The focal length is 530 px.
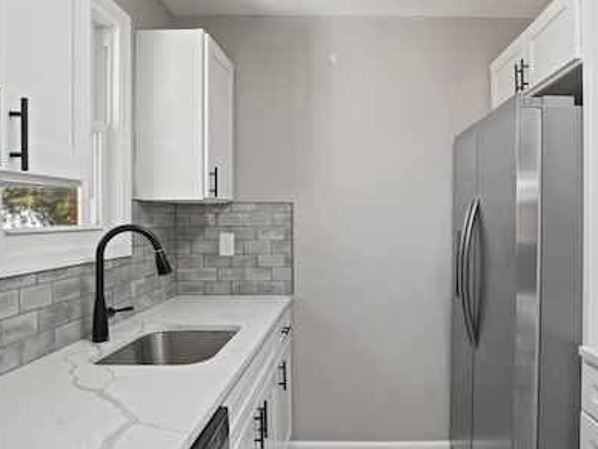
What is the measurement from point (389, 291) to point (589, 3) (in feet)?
5.91

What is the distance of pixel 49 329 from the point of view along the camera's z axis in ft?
6.03

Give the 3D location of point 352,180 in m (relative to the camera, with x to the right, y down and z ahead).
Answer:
(0.32, -0.25, 3.03)

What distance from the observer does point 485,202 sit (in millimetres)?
2185

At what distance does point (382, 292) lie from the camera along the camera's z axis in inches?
119

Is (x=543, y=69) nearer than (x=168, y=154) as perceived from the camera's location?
Yes

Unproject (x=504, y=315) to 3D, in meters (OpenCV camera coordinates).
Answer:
(0.78, 0.35, 1.94)

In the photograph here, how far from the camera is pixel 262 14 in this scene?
306 centimetres

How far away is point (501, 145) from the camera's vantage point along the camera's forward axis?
198 centimetres

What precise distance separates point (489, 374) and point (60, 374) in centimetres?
158

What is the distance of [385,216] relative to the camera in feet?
9.89

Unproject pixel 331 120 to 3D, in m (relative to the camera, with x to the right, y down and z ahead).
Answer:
(0.19, -0.60, 3.04)

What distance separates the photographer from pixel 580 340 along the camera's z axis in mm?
1762

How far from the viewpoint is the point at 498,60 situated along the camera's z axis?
8.97 ft

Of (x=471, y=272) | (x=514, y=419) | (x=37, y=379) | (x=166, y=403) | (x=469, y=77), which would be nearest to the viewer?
(x=166, y=403)

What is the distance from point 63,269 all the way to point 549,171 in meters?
1.72

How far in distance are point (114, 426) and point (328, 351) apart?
198 cm

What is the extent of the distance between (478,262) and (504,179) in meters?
0.44

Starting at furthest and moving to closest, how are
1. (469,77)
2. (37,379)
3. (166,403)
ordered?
(469,77), (37,379), (166,403)

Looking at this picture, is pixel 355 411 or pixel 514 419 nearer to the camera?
pixel 514 419

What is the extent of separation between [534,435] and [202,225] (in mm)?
2047

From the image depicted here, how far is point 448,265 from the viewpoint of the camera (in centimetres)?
297

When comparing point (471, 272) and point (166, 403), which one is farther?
point (471, 272)
